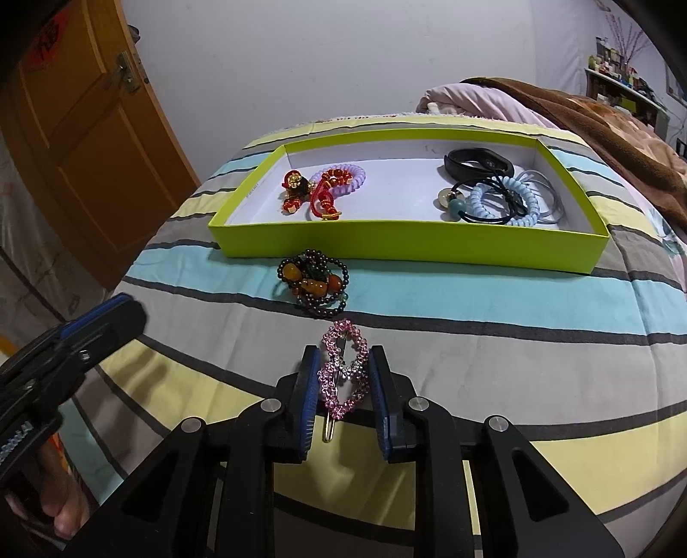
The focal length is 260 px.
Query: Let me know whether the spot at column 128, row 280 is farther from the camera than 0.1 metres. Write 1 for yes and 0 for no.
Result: 1
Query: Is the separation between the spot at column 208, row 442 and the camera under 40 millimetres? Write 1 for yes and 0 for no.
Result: 0
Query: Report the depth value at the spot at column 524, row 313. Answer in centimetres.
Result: Around 11.8 centimetres
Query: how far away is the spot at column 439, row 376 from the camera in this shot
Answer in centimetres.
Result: Around 11.2 centimetres
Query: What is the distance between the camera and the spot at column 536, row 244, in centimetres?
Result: Around 11.6 centimetres
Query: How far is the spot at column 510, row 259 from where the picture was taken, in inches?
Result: Around 5.2 inches
